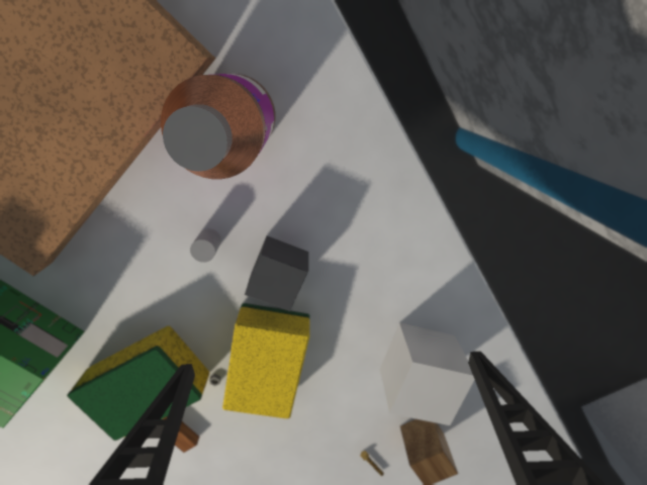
How far is the sponge at (266, 361) from me, looking through this camera? A rough figure will do.

14 in.

Between the bolt at (367, 458) and the surface at (563, 311), how much farther out is the latter? A rough figure will do.

41 in.

Which one is more in the foreground, the nut at (214, 382) or the surface at (28, 136)?

The surface at (28, 136).

